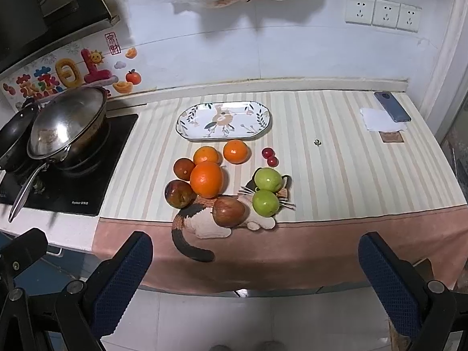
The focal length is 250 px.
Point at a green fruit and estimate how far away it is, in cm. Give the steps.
Location: (267, 178)
Edges: (254, 179), (282, 179)
Apparent span = 282 − 254 = 28 px
Physical span ≈ 6.2 cm
Depth = focal length × physical span ÷ apparent span = 250 × 6.2 ÷ 28 = 55.4 cm
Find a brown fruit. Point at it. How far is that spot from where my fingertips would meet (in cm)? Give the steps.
Where the fingertips would meet: at (257, 231), depth ≈ 12.9 cm
Brown fruit: at (228, 211), depth ≈ 48.2 cm
Forward = object depth − fingertip depth = 48.2 − 12.9 = 35.3 cm
Right of the fingertips ≈ -5.3 cm
Down from the fingertips ≈ 5.9 cm
Distance = √(forward² + right² + down²) = √(35.3² + (-5.3)² + 5.9²) = 36.2 cm
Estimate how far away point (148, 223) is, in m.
0.532
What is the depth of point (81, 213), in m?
0.551
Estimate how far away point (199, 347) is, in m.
0.921
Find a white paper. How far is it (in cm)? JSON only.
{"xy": [378, 120], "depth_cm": 69.0}
